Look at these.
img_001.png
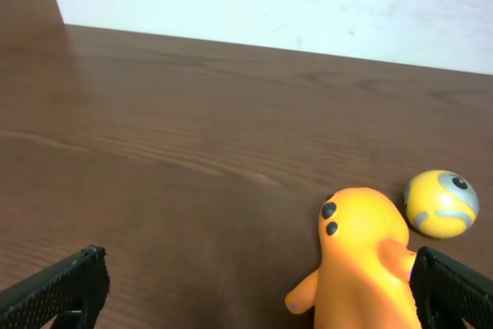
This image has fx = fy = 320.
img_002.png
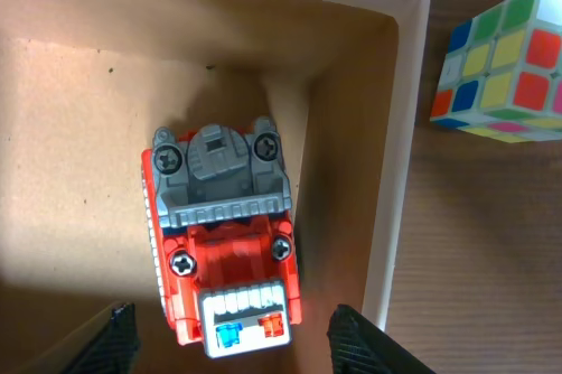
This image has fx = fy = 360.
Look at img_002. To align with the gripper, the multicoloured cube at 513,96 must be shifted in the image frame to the left.
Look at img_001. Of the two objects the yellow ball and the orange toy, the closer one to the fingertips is the orange toy.
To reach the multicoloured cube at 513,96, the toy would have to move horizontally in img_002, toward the right.
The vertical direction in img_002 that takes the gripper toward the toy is up.
